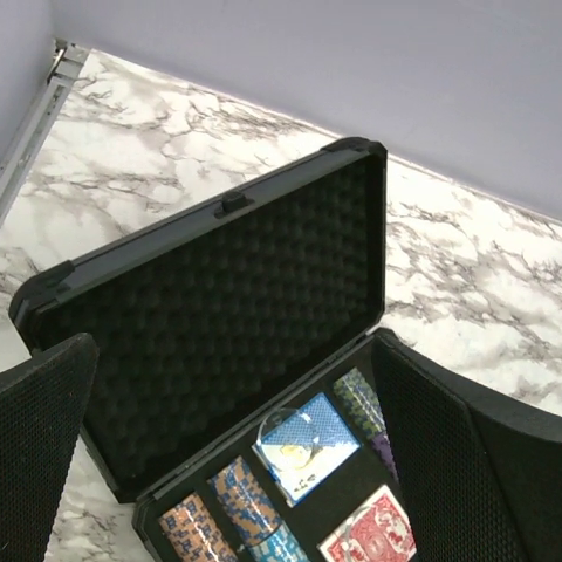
How far left or right of the fingertips is the black corner cap at pixel (351, 143)?
[a] 0.095m to the left [b] 0.095m to the right
Answer:
b
How far away along the pointing direction is the black corner cap at pixel (351, 143) from the gripper fingertips?
[a] 0.151m [b] 0.278m
Answer:
b
